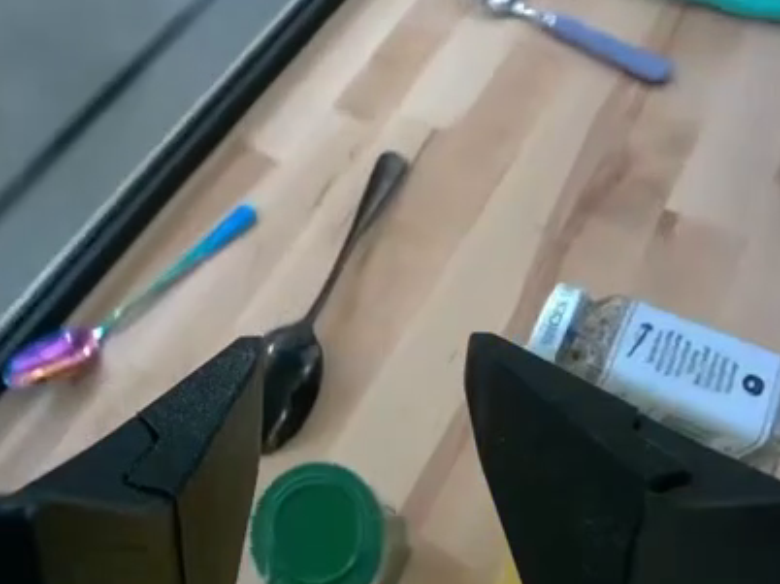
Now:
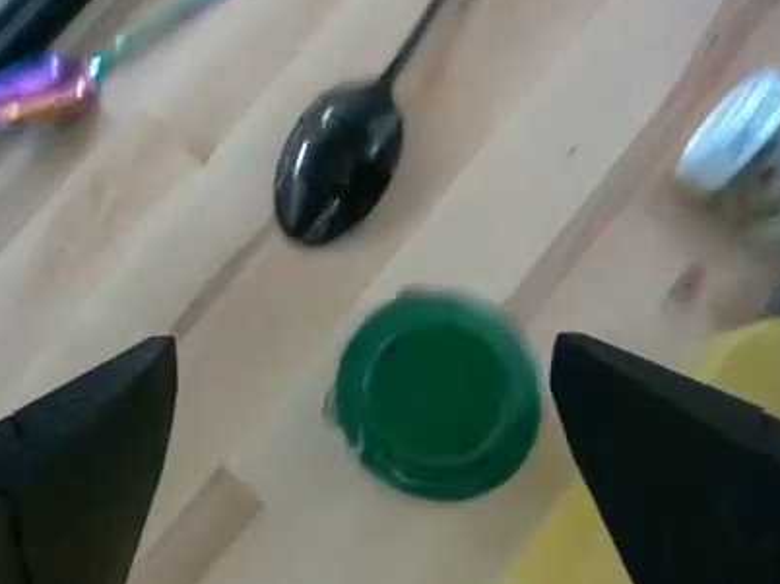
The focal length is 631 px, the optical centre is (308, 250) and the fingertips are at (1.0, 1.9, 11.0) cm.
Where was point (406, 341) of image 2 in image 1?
[300, 492]
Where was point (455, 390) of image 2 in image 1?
[328, 529]
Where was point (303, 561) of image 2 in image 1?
out of view
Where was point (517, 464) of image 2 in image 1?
out of view
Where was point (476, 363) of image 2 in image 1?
[342, 507]
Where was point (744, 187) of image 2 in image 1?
[564, 366]
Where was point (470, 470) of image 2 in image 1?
out of view
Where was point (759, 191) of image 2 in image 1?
[575, 368]
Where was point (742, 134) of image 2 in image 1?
[547, 333]
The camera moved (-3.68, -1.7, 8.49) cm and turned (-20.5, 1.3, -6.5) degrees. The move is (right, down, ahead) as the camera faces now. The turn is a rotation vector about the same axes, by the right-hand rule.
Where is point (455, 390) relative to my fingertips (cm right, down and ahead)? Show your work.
Match in image 1: (328, 529)
Lens distortion: small
With the camera's turn undone = (328, 529) rotated by (20.5, -1.3, 6.5) degrees = (296, 287)
Parallax in x = 296 - 455 = -159 px
Pixels from centre = 296 - 308 = -12 px
Depth = (focal length · move right - pixels from centre · move ahead) / parallax = (631 · (-3.68) - (-12) · 8.49) / (-159) = (-2322.08 - (-101.88)) / (-159) = -2220.2 / (-159) = 14.0 cm
Right of the camera = (x - centre x) · depth / focal length = (455 - 308) · 14.0 / 631 = 3.3 cm
Down from the camera = (y - centre y) · depth / focal length = (390 - 250) · 14.0 / 631 = 3.1 cm
From the fingertips = (right, down, depth) - fingertips = (3.3, 3.1, 14.0) - (1.0, 1.9, 11.0) = (2.3, 1.2, 3.0) cm
Between the fingers? no
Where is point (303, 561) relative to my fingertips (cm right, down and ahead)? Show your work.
Match in image 1: out of view, so can't triangulate
Depth ≈ 23.0 cm
Right of the camera = (x - centre x) · depth / focal length = (303 - 308) · 23.0 / 631 = -0.2 cm
Down from the camera = (y - centre y) · depth / focal length = (561 - 250) · 23.0 / 631 = 11.3 cm
From the fingertips = (right, down, depth) - fingertips = (-0.2, 11.3, 23.0) - (1.0, 1.9, 11.0) = (-1.2, 9.4, 12.0) cm
Between the fingers? no
